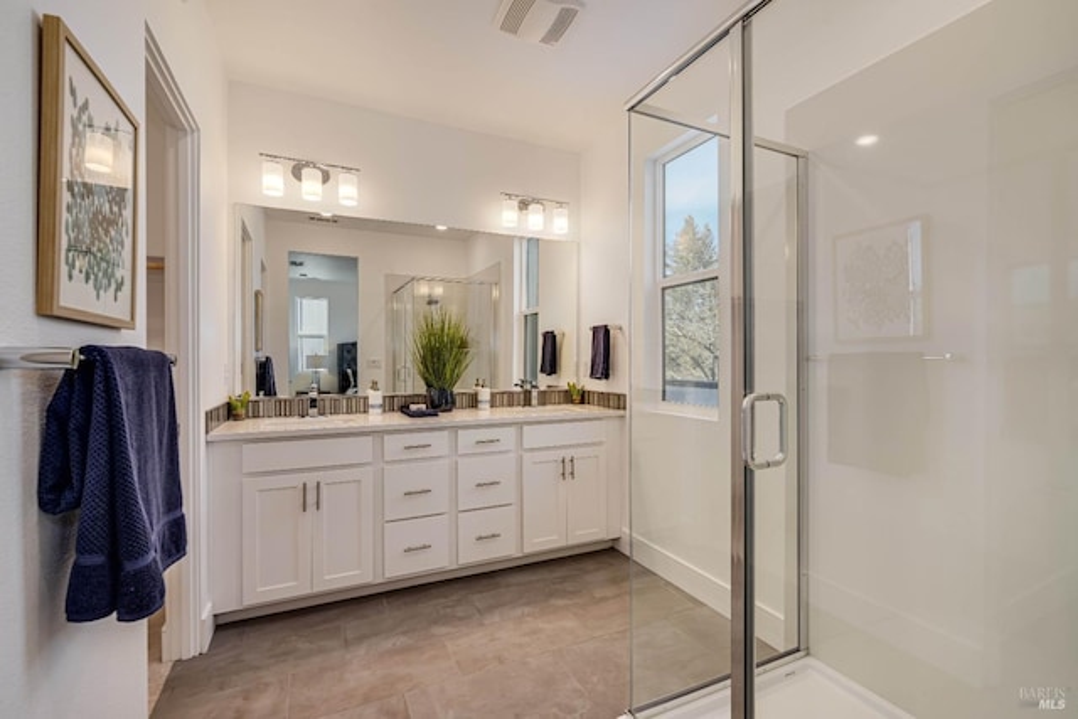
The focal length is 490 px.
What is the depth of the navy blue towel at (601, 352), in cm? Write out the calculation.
Edges: (602, 324), (599, 380)
Real size ~ 35.7 cm
Size in the image = sqrt((602 - 599)**2 + (380 - 324)**2) = 56 px
Depth = focal length * real size / size in the image = 490 * 35.7 / 56 = 312.4 cm
